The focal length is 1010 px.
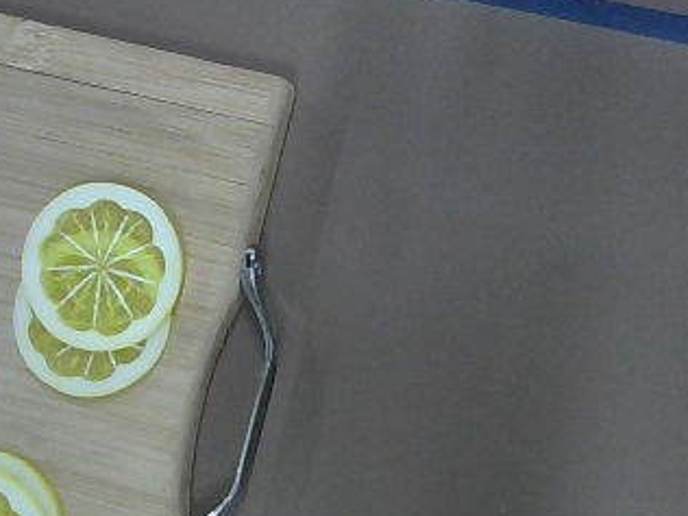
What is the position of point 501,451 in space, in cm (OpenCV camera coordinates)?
(5.6, 6.8, 35.7)

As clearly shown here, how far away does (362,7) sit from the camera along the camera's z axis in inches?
14.55

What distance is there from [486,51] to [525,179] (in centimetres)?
4.9

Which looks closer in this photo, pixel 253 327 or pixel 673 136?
pixel 673 136

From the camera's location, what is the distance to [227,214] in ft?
1.181

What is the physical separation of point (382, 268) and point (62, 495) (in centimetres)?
13.9

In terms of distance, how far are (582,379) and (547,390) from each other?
0.042 ft

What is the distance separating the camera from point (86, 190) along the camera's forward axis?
0.364 m

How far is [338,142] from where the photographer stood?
1.214 ft

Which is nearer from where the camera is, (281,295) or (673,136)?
(673,136)

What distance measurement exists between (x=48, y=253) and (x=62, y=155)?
3.7 cm

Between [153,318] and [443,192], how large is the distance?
0.112 meters

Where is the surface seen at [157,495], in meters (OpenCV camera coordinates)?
(-0.065, 0.083, 0.362)

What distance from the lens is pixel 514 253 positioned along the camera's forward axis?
358 mm

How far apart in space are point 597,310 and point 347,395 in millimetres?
95

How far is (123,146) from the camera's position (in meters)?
0.368

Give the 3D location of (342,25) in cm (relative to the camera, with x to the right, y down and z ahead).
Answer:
(0.0, -8.7, 37.1)

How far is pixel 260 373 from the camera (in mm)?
371

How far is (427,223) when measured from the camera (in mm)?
363

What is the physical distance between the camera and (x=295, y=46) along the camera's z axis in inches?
14.72
